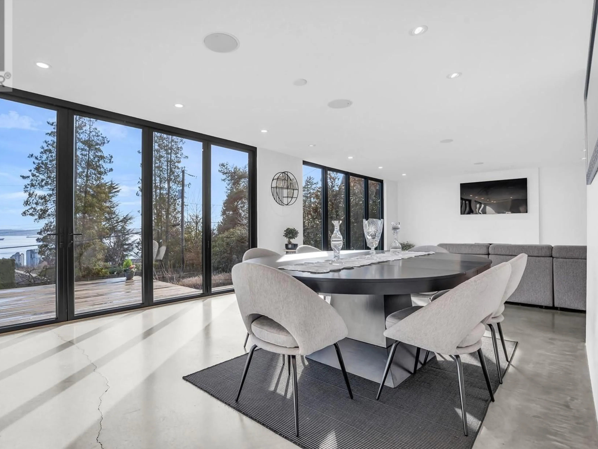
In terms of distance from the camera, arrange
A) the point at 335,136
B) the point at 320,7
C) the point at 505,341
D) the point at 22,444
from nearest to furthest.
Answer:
the point at 22,444, the point at 320,7, the point at 505,341, the point at 335,136

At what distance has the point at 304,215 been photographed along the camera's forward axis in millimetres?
6288

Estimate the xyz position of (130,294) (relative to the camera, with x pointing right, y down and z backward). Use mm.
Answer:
(-2031, 843, -3738)

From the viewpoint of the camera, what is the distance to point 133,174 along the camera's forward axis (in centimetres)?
379

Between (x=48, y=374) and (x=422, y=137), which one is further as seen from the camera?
(x=422, y=137)

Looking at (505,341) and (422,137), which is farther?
(422,137)

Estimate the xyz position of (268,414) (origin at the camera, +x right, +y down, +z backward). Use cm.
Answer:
(-16, 98, -164)

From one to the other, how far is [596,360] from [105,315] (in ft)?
13.5

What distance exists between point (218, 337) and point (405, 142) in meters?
4.01

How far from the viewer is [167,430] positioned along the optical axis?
1.50 metres

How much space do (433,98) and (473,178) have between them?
5.74 meters

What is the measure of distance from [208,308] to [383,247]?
5956mm

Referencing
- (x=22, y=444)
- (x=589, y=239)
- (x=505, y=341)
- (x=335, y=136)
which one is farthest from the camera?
(x=335, y=136)

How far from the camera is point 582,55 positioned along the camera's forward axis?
2.59 meters

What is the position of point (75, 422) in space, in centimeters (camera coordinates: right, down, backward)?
(-113, 99, -154)

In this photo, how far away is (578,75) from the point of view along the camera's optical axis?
2947 millimetres

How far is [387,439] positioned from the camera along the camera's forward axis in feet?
4.82

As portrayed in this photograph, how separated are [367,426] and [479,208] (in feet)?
25.8

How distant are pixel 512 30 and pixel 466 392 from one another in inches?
92.5

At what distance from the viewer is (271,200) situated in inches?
214

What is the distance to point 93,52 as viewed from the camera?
7.57ft

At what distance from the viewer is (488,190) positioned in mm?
8039

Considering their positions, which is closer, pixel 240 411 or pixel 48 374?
pixel 240 411
